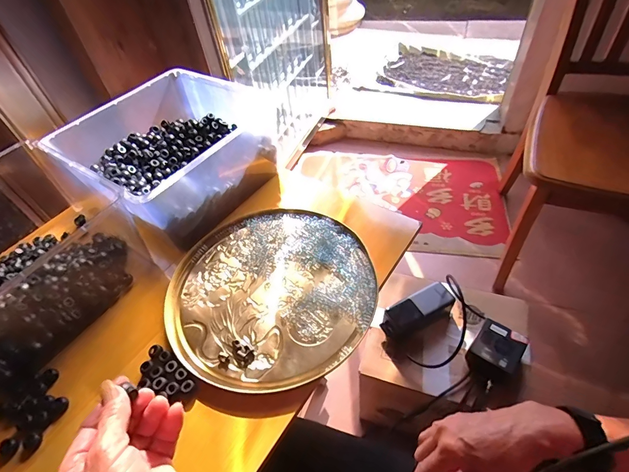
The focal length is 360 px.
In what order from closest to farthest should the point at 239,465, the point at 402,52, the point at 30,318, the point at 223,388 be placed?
1. the point at 239,465
2. the point at 223,388
3. the point at 30,318
4. the point at 402,52

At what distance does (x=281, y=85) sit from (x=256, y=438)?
1.10m

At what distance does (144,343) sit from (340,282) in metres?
0.28

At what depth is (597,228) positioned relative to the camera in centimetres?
103.8

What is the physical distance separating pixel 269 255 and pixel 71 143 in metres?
0.41

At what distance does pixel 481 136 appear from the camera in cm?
140.6

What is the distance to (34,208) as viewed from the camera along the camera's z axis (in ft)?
2.88

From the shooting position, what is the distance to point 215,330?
0.48 m

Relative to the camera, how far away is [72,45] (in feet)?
2.18

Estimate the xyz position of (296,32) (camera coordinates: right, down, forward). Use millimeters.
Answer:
(-60, -686, 1203)

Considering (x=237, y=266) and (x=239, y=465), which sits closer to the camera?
(x=239, y=465)

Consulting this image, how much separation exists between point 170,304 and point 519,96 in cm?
135.6

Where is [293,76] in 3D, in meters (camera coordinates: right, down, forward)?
(-0.073, -0.561, 1.258)

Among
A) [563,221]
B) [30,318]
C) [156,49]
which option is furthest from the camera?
[563,221]

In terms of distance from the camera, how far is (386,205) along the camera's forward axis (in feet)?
4.35

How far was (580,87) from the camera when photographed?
0.94 m

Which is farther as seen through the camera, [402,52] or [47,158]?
[402,52]

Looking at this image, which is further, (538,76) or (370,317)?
(538,76)

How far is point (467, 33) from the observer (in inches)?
91.29

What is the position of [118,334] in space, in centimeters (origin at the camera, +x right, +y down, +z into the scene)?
(-27.5, 13.8, 50.2)

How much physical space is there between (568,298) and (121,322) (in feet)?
4.07

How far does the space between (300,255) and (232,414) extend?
0.763ft

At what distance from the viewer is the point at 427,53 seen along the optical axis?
2140mm
